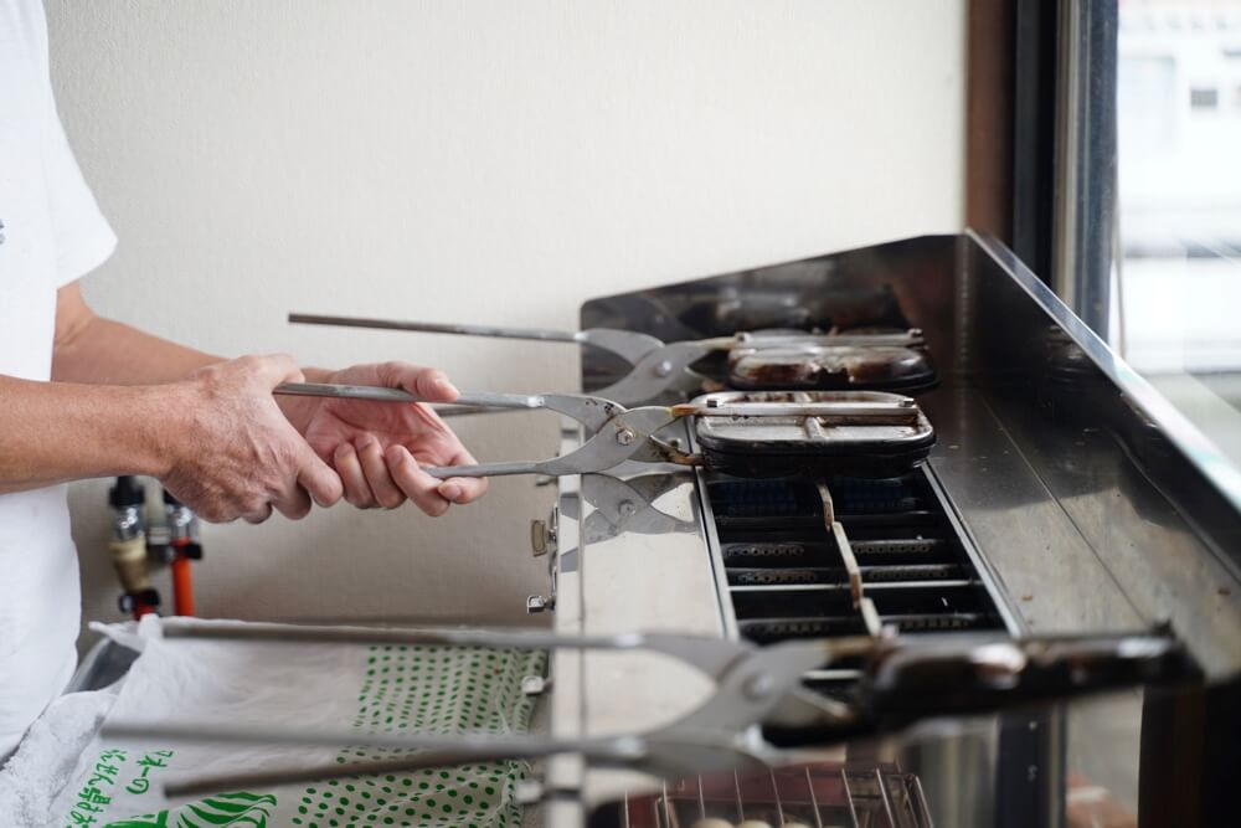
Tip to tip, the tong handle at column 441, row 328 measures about 0.27 metres.
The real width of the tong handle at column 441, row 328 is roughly 0.01 metres.
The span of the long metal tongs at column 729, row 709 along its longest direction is 0.67 metres.
